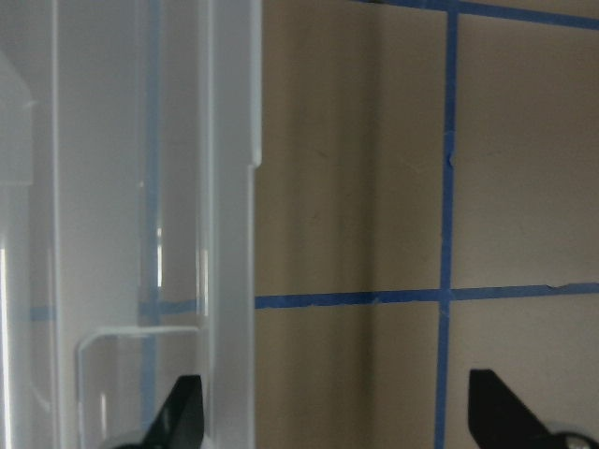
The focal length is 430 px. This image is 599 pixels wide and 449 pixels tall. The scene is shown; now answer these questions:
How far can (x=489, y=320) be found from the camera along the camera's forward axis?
377 millimetres

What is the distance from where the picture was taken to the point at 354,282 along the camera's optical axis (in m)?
0.348

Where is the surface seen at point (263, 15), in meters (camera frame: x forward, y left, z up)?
(0.318, 0.027, 0.155)

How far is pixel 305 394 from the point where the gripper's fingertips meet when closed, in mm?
201

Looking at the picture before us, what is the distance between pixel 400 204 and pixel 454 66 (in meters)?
0.121

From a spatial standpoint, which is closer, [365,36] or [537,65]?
[365,36]

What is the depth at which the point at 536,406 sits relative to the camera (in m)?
0.395

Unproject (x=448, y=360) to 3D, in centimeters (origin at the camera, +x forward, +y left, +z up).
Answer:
(37.2, -12.7, -11.5)

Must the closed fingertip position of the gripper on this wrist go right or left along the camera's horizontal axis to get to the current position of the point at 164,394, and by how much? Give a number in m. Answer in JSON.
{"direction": "left", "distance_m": 0.111}

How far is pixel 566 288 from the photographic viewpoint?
1.287 feet

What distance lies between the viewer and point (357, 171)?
34.3 cm

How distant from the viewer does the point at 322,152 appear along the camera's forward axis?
0.336 metres

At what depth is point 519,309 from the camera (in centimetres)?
38.3

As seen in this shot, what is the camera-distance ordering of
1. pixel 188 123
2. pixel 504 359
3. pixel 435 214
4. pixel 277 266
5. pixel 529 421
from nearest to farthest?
1. pixel 529 421
2. pixel 188 123
3. pixel 277 266
4. pixel 435 214
5. pixel 504 359

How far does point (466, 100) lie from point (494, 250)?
12.9 centimetres

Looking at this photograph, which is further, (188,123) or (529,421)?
(188,123)

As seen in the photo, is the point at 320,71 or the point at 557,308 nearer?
the point at 320,71

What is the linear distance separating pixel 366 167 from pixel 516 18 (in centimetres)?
18.2

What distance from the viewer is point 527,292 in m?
0.384

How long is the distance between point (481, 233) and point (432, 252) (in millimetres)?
47

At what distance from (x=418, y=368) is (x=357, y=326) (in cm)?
6.7

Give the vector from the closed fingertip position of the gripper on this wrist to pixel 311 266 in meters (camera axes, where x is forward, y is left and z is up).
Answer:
(0.179, 0.004, 0.026)

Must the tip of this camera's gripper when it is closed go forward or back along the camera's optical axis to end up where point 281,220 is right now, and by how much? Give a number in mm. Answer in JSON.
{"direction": "forward", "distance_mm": 172}

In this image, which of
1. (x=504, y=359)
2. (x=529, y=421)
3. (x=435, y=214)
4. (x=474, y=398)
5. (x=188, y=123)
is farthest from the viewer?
(x=504, y=359)

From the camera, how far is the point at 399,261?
356 mm

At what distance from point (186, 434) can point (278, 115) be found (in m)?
0.247

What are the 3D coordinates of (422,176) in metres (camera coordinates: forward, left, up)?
(0.355, -0.099, 0.041)
